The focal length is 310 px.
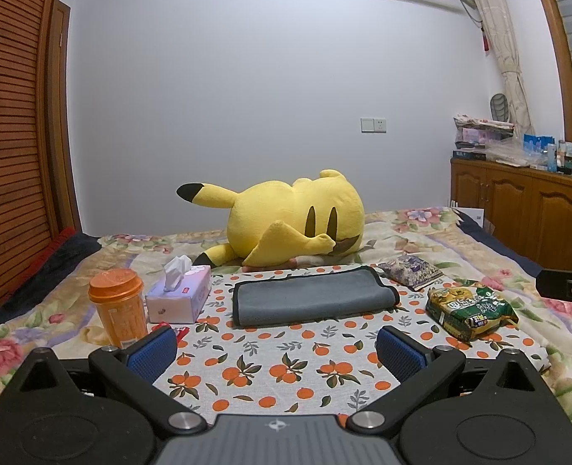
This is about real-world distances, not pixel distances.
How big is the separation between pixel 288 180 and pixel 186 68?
976mm

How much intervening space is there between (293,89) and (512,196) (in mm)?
1426

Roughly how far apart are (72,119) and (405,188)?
232.7 cm

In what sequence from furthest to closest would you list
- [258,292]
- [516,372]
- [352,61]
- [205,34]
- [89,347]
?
[352,61] → [205,34] → [258,292] → [89,347] → [516,372]

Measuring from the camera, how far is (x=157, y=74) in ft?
5.418

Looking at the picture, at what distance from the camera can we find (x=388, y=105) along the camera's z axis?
6.059ft

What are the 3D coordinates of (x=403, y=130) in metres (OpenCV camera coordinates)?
(0.779, -0.690, 1.894)

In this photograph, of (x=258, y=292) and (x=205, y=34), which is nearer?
(x=258, y=292)

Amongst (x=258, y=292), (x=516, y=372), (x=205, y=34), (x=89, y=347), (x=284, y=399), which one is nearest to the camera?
(x=516, y=372)

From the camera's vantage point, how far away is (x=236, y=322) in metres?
0.514

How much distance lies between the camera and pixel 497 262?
76.1 cm

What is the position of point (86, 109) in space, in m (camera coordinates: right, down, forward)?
(-1.316, -0.853, 1.639)

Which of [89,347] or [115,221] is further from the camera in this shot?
[115,221]

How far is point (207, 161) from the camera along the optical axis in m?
1.836

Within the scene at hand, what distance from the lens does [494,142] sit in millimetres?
1572

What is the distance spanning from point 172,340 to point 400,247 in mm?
900

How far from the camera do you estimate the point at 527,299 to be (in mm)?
547

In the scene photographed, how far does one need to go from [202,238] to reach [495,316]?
96.7cm

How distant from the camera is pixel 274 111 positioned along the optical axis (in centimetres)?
180.1

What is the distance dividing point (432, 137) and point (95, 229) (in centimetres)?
239.9

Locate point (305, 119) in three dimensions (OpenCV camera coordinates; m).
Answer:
(0.122, -0.702, 1.831)

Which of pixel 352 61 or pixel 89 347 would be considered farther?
pixel 352 61

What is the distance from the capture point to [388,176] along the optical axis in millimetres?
1965
